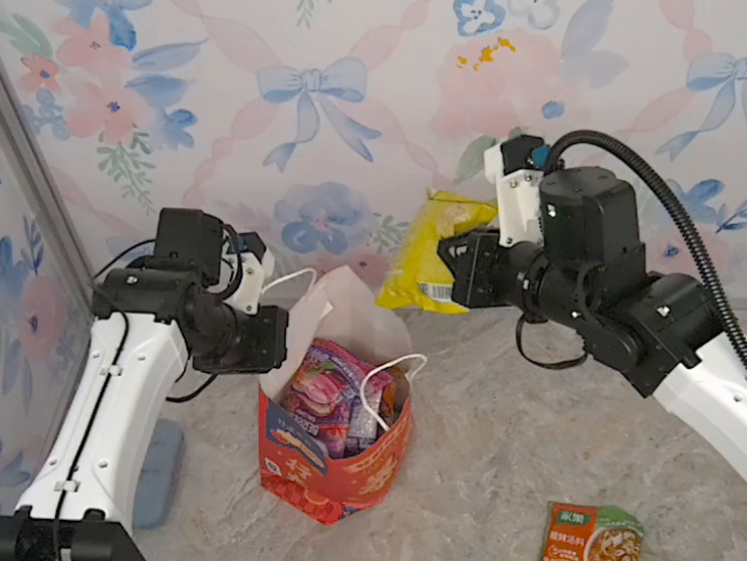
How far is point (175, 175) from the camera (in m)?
1.08
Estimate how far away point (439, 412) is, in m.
1.09
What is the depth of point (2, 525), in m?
0.47
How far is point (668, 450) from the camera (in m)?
1.05
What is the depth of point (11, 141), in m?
0.99
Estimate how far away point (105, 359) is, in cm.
55.5
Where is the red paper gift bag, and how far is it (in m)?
(335, 421), 0.844 m
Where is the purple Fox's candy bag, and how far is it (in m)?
(340, 397), 0.852 m
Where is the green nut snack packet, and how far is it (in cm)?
(591, 556), 94.2 cm
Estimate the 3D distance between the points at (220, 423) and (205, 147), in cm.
39.1
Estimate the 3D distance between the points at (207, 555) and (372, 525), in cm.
21.4
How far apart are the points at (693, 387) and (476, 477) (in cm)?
53.9
